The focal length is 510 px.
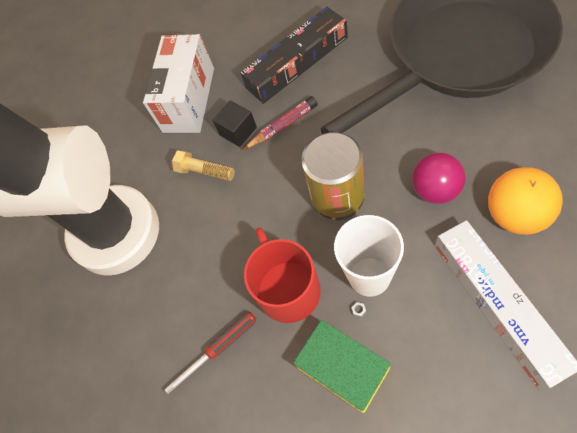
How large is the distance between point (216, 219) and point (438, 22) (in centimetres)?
47.1

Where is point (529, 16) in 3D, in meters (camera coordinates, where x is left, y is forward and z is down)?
(-0.367, 0.771, -0.304)

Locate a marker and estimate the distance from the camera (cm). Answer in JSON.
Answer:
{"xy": [283, 121], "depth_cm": 75.6}

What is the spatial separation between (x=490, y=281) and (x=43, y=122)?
737 mm

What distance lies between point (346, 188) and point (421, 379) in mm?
240

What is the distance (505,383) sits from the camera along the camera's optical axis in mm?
574

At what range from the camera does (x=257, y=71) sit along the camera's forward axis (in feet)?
2.546

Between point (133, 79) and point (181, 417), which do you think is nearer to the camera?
point (181, 417)

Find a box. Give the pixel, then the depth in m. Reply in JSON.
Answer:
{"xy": [506, 307], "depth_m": 0.574}

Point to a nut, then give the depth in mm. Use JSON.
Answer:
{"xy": [362, 312], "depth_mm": 625}

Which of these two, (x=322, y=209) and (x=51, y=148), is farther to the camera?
(x=322, y=209)

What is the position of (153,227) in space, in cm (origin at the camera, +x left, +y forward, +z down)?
(18.8, 70.8, 1.6)

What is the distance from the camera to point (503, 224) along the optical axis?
613 mm

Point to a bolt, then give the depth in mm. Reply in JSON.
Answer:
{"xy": [200, 166], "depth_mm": 735}

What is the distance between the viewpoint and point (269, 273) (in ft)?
2.198

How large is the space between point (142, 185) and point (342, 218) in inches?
12.24

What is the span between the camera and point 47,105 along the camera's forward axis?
867 millimetres

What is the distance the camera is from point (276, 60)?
0.779 metres

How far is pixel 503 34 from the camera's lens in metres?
0.777

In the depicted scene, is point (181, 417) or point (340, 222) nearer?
point (181, 417)

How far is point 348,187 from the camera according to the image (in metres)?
0.612
